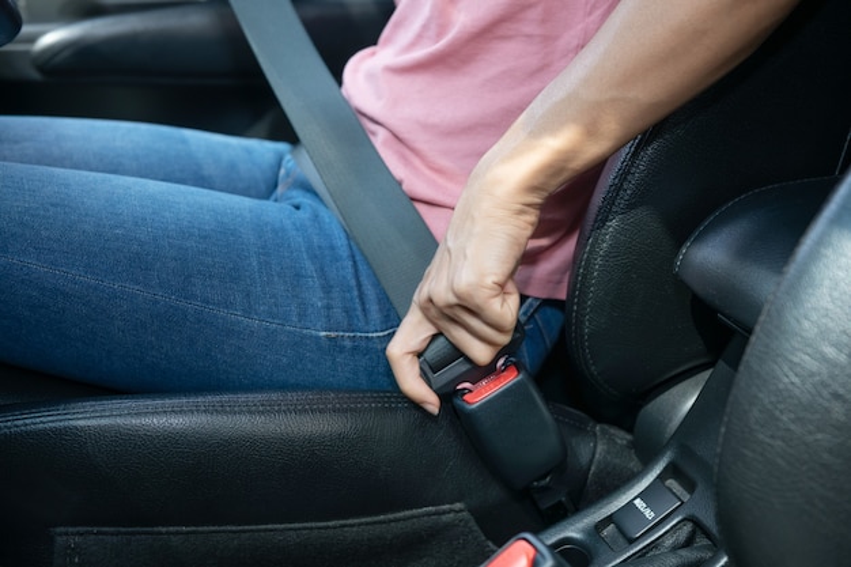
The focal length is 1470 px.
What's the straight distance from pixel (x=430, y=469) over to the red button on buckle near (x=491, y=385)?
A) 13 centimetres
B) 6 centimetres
B)
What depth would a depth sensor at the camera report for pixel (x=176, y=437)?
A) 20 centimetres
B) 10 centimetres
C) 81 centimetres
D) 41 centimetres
C)
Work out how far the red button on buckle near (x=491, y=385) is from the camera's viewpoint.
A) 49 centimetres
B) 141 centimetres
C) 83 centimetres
C)
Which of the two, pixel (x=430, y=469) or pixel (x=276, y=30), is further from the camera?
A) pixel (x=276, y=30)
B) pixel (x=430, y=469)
A)
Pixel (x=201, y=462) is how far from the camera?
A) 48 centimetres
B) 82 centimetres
B)
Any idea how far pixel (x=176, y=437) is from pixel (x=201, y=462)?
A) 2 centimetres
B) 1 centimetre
A)
